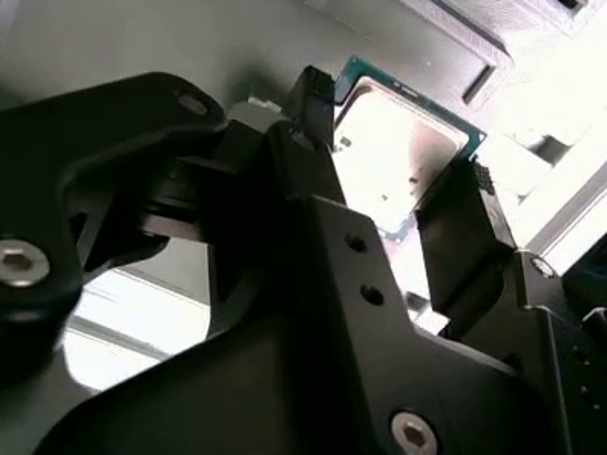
closest between the cpu @ (397, 144) and the spot at (82, 141)	the spot at (82, 141)
range to the spot at (239, 146)	12 cm
farther object (the spot at (255, 429) | the spot at (256, 91))	the spot at (256, 91)
distance from the cpu @ (397, 144) to the spot at (239, 146)	5 cm
depth of the spot at (497, 244)	13 cm
